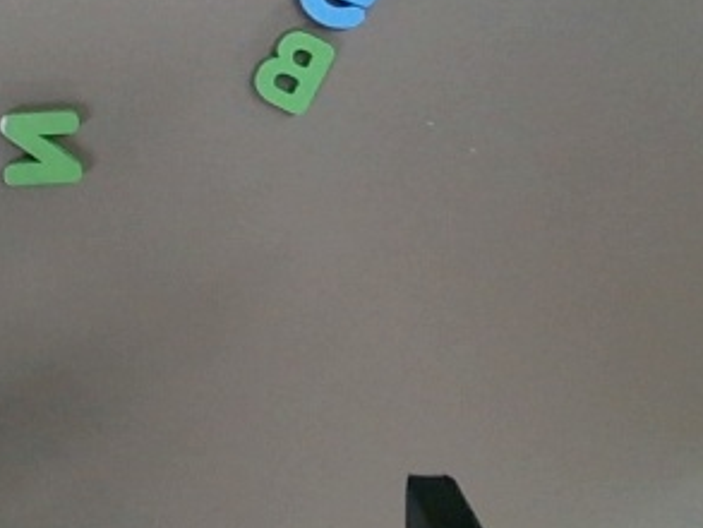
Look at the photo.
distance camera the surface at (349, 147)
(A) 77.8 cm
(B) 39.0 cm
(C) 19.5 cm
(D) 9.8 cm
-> (B)
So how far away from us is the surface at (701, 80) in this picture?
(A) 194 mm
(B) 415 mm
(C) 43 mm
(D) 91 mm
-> (B)
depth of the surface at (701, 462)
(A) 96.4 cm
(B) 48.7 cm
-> (B)
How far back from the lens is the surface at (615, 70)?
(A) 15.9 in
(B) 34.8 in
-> (A)
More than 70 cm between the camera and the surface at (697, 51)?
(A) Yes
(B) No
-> (B)
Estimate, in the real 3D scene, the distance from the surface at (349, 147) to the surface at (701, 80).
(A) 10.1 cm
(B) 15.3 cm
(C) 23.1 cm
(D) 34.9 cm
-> (B)
